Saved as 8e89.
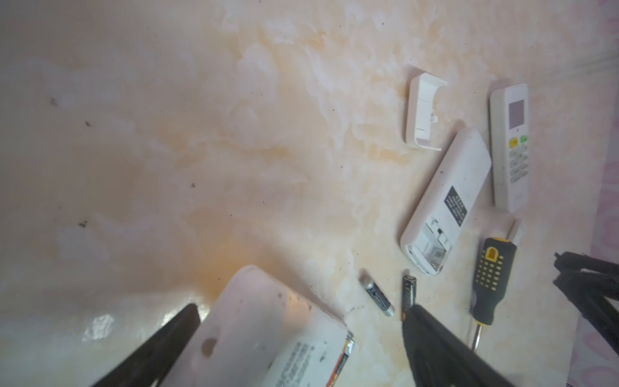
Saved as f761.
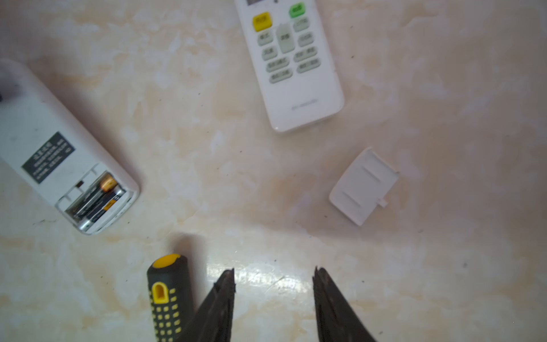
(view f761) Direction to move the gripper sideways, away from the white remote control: right.
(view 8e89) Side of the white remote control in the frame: right.
